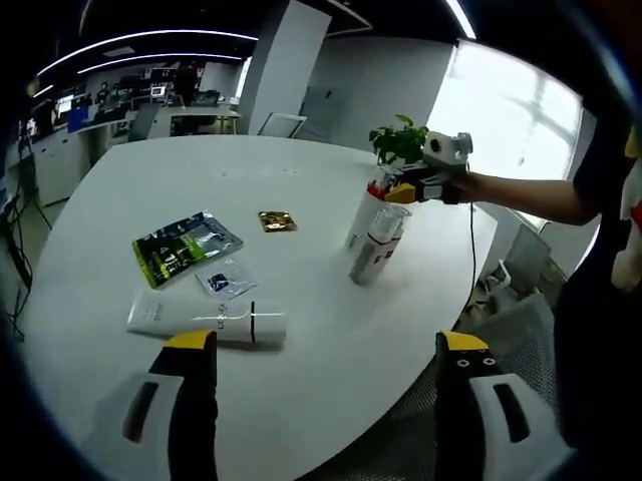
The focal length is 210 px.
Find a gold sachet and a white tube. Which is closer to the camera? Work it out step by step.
Gold sachet: pixel (277, 219), depth ≈ 40.4 cm
White tube: pixel (206, 320), depth ≈ 17.8 cm
Compare the depths: 17.8 < 40.4
Closer to the camera: white tube
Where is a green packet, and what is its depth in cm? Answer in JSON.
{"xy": [185, 245], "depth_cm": 27.0}
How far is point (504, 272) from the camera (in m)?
1.070
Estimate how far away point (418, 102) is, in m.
2.088
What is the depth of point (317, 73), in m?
3.047
